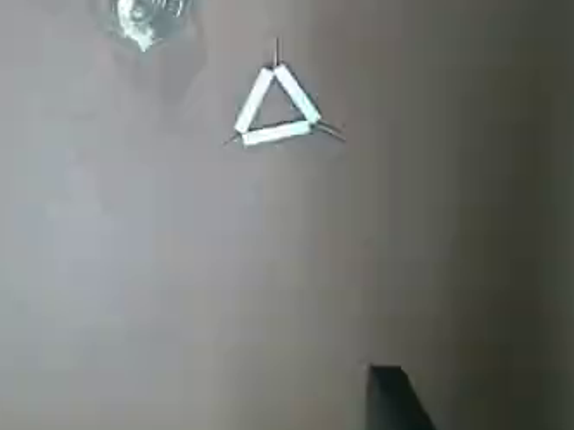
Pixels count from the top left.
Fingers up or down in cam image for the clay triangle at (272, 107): up
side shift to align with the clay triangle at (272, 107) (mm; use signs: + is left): -52
